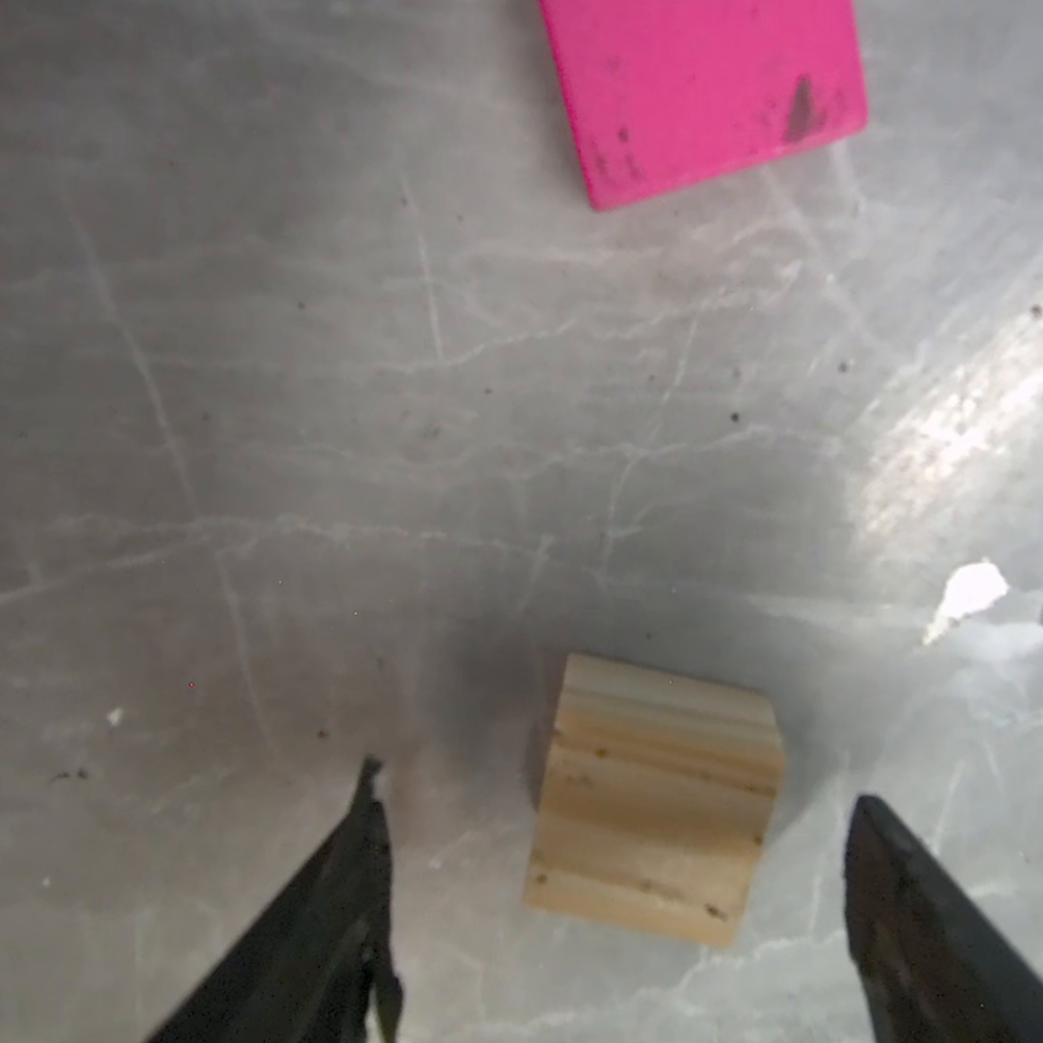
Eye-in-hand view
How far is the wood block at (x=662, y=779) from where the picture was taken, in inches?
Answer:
Its depth is about 3.6in.
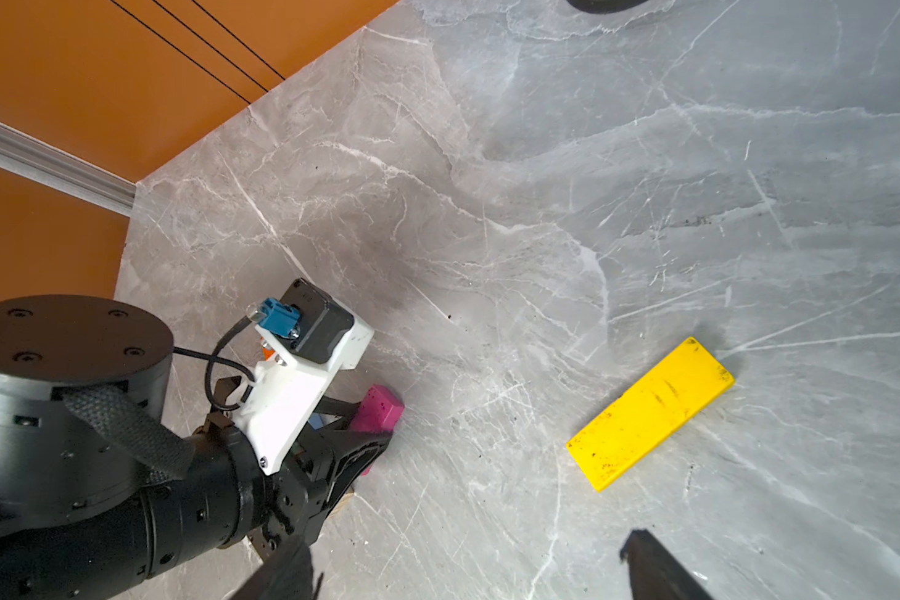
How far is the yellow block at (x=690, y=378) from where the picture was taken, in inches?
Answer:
Its depth is about 8.6in.
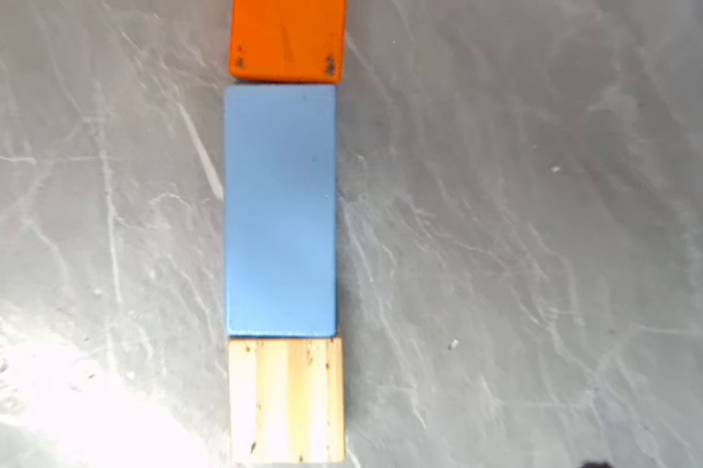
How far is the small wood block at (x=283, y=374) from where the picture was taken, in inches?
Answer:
Its depth is about 6.5in.
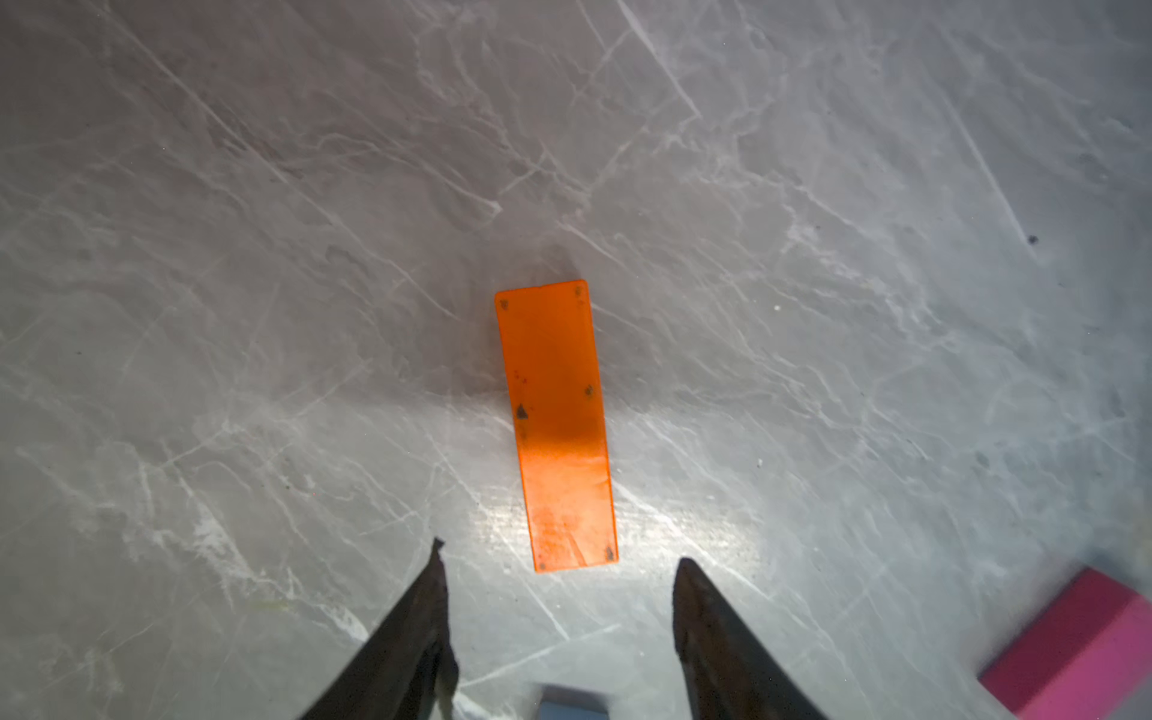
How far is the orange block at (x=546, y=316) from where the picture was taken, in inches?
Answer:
Its depth is about 4.8in.
